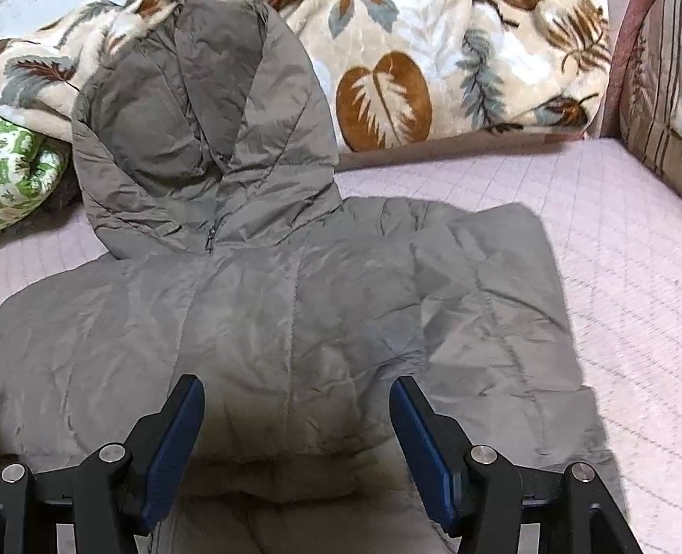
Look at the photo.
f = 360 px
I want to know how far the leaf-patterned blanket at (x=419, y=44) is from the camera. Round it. 34 centimetres
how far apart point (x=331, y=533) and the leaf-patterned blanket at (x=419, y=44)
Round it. 44 centimetres
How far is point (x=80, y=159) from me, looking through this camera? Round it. 29 centimetres
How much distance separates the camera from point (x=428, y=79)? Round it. 35 centimetres
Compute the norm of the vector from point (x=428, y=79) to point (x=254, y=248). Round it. 27 centimetres
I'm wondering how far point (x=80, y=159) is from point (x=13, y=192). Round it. 16 centimetres
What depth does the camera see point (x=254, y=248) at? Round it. 25 centimetres
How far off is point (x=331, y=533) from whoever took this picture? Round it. 15 centimetres
